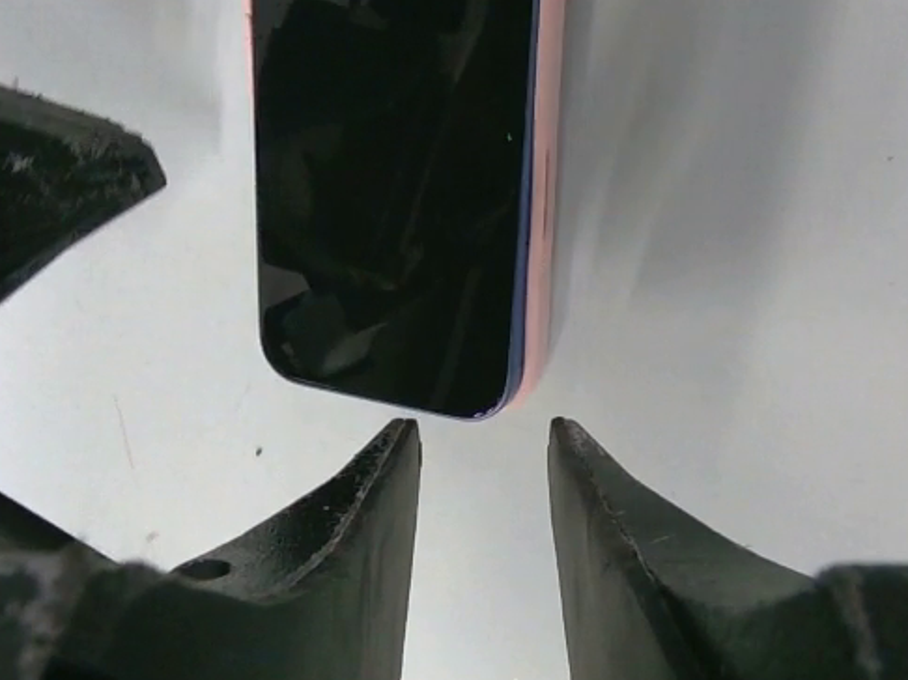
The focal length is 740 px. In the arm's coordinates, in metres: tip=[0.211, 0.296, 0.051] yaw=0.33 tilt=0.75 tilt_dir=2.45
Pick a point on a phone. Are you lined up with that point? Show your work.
Phone: at (408, 21)
Going straight down, the gripper lands at: (544, 373)
Offset right in the picture ≈ -0.027 m
Offset up in the picture ≈ 0.080 m
Picture right, in the arm's axes = (cos(yaw), sin(yaw)) = (cos(0.33), sin(0.33)) = (0.946, 0.324)
Picture up, in the arm's axes = (-sin(yaw), cos(yaw)) = (-0.324, 0.946)
Move = offset right * picture right + offset up * picture up = -0.027 * (0.946, 0.324) + 0.080 * (-0.324, 0.946) = (-0.051, 0.067) m
Target = tip + move = (0.211, 0.296) + (-0.051, 0.067) = (0.160, 0.363) m
Distance to move = sqrt((-0.051)^2 + 0.067^2) = 0.084 m
Lined up (within 0.02 m)? 0.084 >= 0.02, so no
